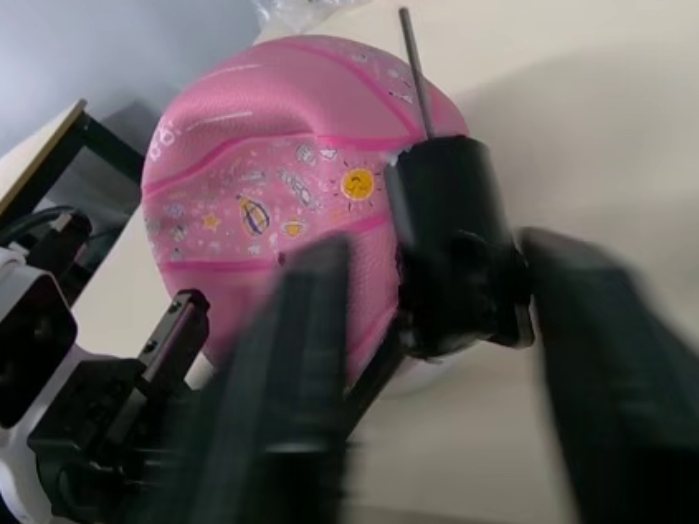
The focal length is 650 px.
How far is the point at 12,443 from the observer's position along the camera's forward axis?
0.224 meters

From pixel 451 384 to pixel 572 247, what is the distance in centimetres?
22.0

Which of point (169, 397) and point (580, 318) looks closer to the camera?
point (580, 318)

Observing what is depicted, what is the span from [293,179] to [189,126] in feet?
0.198

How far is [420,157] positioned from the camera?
97 mm

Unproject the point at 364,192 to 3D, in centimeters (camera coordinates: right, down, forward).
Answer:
(0.6, -2.7, 24.5)

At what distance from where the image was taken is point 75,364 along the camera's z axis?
0.237m

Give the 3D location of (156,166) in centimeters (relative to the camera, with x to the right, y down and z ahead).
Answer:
(-9.7, -4.9, 32.7)

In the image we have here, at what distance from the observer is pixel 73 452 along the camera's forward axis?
220 mm

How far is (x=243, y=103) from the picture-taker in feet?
0.945

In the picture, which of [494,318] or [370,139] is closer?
[494,318]

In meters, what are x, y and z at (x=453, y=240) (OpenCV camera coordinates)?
(0.015, -0.003, 0.094)

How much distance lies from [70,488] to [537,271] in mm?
202

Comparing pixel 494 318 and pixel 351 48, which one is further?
pixel 351 48

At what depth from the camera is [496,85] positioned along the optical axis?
417 mm

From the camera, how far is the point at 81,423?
0.223 m

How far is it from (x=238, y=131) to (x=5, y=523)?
0.182 m

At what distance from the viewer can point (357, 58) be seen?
258 mm

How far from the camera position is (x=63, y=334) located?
225 mm
